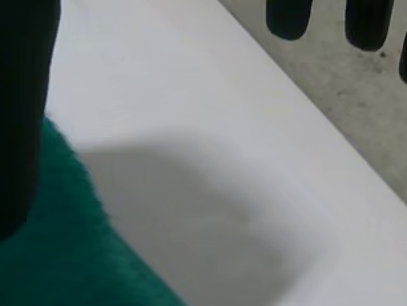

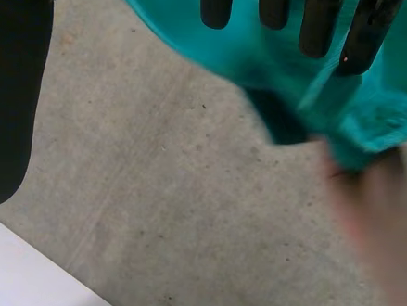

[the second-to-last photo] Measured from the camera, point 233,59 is 44.5 cm away.
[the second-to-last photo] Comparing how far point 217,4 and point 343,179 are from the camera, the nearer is point 343,179.
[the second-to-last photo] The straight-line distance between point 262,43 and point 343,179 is 17.4 cm.
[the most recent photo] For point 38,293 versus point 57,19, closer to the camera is point 38,293.
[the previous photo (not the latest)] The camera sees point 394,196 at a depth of 47.0 cm.
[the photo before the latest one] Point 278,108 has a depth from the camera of 43.8 cm.
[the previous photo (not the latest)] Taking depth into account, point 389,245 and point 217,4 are 27.8 cm apart.
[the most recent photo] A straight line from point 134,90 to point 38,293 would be 41.4 cm long.
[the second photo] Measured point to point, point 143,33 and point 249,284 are 53.2 cm apart.
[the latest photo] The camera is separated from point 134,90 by 73.8 cm.
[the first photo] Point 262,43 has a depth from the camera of 52.7 cm.
